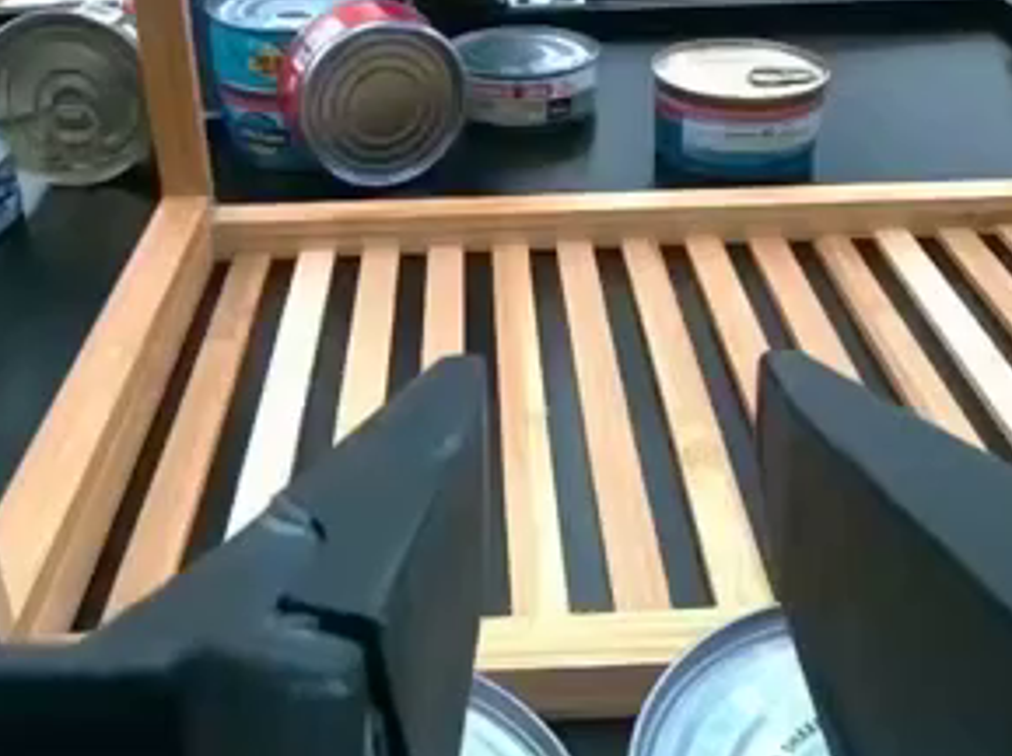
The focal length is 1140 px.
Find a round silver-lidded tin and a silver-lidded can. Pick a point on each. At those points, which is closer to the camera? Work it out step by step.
Round silver-lidded tin: at (527, 64), depth ~ 59.9 cm
Silver-lidded can: at (61, 61), depth ~ 53.7 cm
Comparison: 53.7 < 59.9
Closer to the camera: silver-lidded can
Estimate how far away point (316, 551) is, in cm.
6.9
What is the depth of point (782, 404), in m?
0.095
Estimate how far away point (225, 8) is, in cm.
55.6
